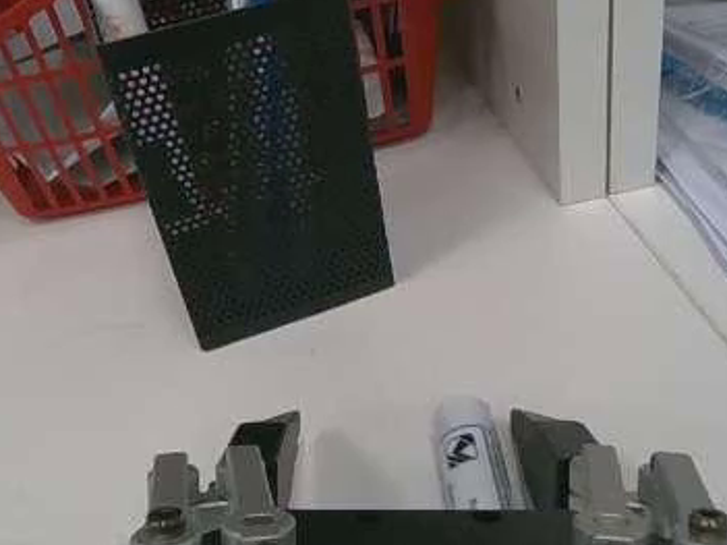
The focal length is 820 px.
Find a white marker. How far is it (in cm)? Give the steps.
Location: (471, 465)
Endpoints: (438, 460), (499, 449)
Apparent span = √((499 - 438)² + (460 - 449)²) = 62 px
Actual span ≈ 1.6 cm
Depth = focal length · actual span / apparent span = 820 · 1.6 / 62 = 21.2 cm
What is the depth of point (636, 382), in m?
0.237
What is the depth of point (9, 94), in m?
0.320
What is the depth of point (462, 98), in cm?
40.2
